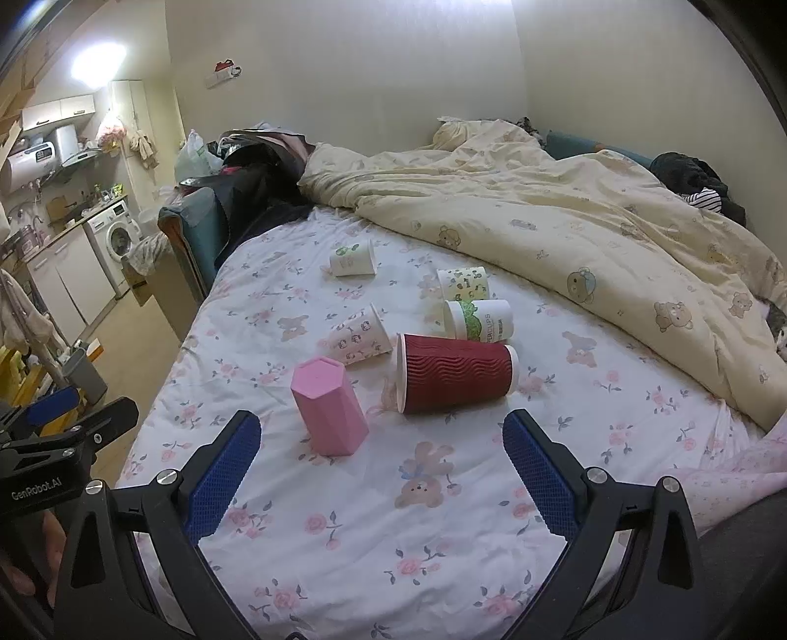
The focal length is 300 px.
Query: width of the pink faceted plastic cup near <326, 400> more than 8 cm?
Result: Nope
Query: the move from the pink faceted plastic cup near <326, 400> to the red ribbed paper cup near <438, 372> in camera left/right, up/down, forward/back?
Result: 10.2 cm right, 1.9 cm up, 3.8 cm forward
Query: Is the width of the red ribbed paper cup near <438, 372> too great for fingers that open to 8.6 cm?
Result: Nope
